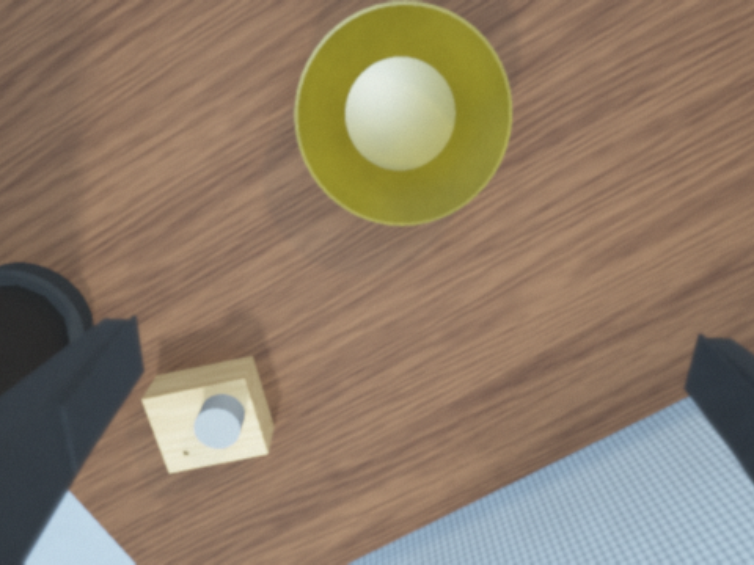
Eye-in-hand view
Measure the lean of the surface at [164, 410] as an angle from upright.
90 degrees
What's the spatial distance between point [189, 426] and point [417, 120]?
0.265 m
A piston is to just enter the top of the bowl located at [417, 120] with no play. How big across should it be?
0.129 m
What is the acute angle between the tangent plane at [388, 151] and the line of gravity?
90 degrees
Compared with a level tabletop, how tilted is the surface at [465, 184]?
50 degrees
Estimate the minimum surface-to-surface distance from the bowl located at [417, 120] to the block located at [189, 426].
0.139 m
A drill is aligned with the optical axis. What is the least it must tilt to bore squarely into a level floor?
19 degrees
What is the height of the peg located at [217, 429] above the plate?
0.020 m
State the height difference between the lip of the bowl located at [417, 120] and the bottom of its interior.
0.033 m
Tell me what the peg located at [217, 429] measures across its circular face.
0.031 m
